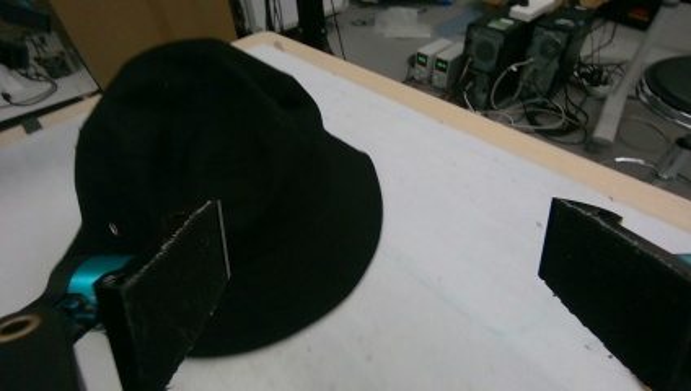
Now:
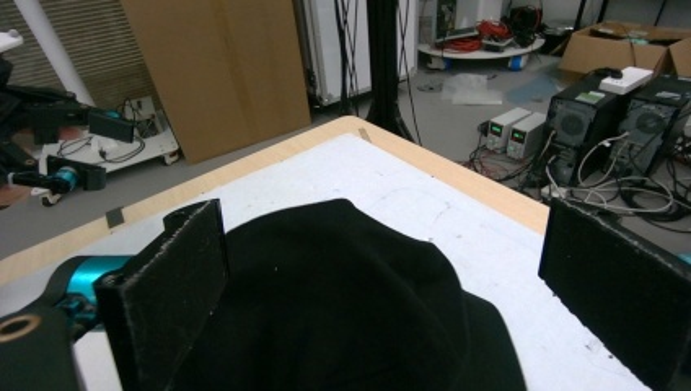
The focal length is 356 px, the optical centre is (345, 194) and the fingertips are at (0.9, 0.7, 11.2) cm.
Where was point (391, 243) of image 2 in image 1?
[255, 67]
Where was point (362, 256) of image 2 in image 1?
[229, 71]
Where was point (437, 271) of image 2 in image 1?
[298, 98]
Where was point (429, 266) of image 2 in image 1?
[289, 92]
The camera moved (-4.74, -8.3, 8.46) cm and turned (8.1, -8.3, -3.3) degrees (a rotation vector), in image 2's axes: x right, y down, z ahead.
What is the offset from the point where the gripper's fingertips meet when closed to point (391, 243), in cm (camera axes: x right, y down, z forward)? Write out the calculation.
Match in image 1: (255, 67)
Lens distortion: small
With the camera's turn undone = (255, 67) rotated by (-8.1, 8.3, 3.3) degrees = (316, 121)
Disparity in y = 121 - 243 = -122 px
Pixels from centre = 121 - 194 = -73 px
Depth = (focal length · move down - pixels from centre · move ahead) / disparity = (356 · (-8.3) - (-73) · 8.46) / (-122) = (-2954.8 - (-617.58)) / (-122) = -2337.22 / (-122) = 19.2 cm
Right of the camera = (x - centre x) · depth / focal length = (391 - 345) · 19.2 / 356 = 2.5 cm
Down from the camera = (y - centre y) · depth / focal length = (243 - 194) · 19.2 / 356 = 2.6 cm
From the fingertips = (right, down, depth) - fingertips = (2.5, 2.6, 19.2) - (0.9, 0.7, 11.2) = (1.6, 1.9, 8.0) cm
Between the fingers? no
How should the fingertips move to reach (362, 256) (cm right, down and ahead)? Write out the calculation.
Match in image 1: (229, 71)
Lens distortion: small
With the camera's turn undone = (229, 71) rotated by (-8.1, 8.3, 3.3) degrees = (292, 124)
Disparity in y = 124 - 256 = -132 px
Pixels from centre = 124 - 194 = -70 px
Depth = (focal length · move down - pixels from centre · move ahead) / disparity = (356 · (-8.3) - (-70) · 8.46) / (-132) = (-2954.8 - (-592.2)) / (-132) = -2362.6 / (-132) = 17.9 cm
Right of the camera = (x - centre x) · depth / focal length = (362 - 345) · 17.9 / 356 = 0.9 cm
Down from the camera = (y - centre y) · depth / focal length = (256 - 194) · 17.9 / 356 = 3.1 cm
From the fingertips = (right, down, depth) - fingertips = (0.9, 3.1, 17.9) - (0.9, 0.7, 11.2) = (0.0, 2.4, 6.7) cm
Between the fingers? no
